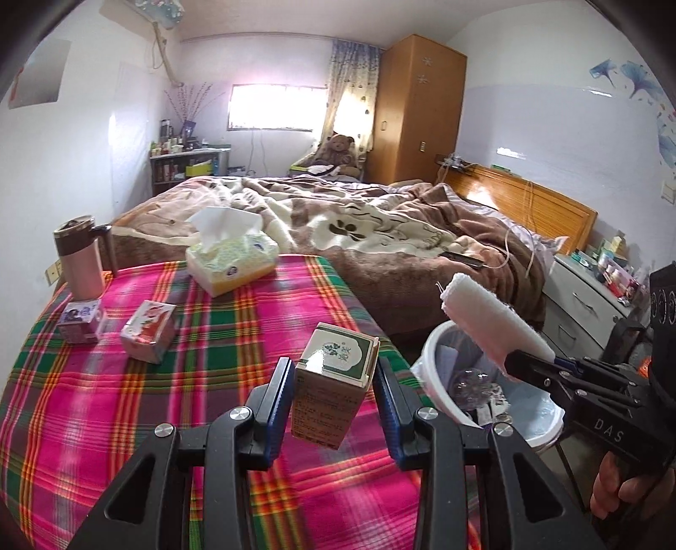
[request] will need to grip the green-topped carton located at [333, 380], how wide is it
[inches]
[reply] approximately 1.1 inches
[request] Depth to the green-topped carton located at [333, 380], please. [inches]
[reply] approximately 3.8 inches
